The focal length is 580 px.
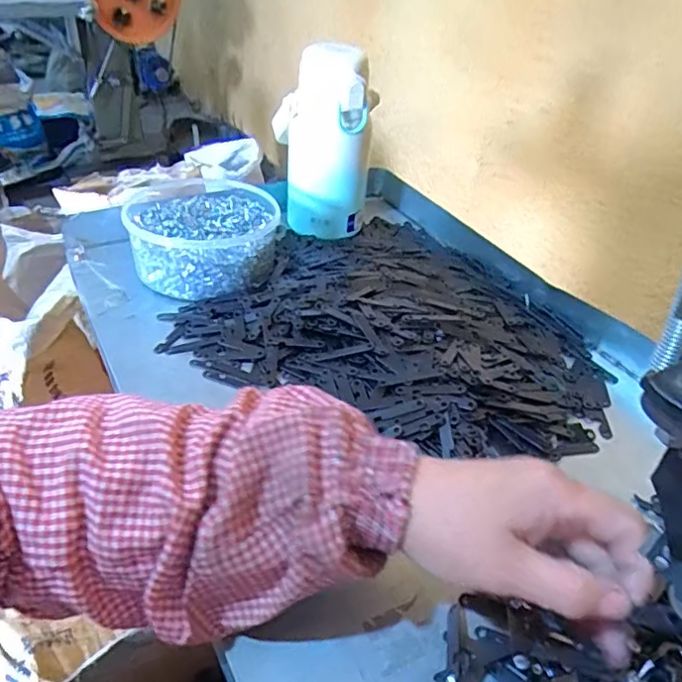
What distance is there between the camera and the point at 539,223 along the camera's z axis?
1.55 metres

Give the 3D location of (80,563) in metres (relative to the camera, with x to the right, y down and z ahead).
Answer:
(-0.124, 0.106, 0.278)

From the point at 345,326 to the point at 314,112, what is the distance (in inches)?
10.57

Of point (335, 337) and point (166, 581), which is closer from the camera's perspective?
point (166, 581)

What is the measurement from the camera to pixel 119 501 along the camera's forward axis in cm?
28.0

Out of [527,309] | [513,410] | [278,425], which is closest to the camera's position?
[278,425]

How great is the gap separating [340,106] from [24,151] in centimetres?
240.5

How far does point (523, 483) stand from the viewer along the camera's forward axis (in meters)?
0.27

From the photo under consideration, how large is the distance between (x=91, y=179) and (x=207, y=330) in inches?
47.60

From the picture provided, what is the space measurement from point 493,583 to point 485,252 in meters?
0.47

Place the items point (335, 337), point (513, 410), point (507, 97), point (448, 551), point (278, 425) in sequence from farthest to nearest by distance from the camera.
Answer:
1. point (507, 97)
2. point (335, 337)
3. point (513, 410)
4. point (278, 425)
5. point (448, 551)

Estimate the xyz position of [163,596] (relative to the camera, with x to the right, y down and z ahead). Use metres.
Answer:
(-0.085, 0.122, 0.279)

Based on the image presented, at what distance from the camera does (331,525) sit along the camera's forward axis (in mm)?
265

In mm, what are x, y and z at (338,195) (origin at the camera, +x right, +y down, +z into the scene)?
(-3, -164, 656)

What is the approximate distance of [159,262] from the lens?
55.2 cm

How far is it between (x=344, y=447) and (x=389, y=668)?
4.91 inches

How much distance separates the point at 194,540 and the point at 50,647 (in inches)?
32.11

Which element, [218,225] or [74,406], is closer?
[74,406]

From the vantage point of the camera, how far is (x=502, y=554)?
255mm

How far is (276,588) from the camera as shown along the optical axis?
0.29 m

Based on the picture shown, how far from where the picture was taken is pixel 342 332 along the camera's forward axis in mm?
500

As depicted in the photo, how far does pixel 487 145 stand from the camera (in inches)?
65.43
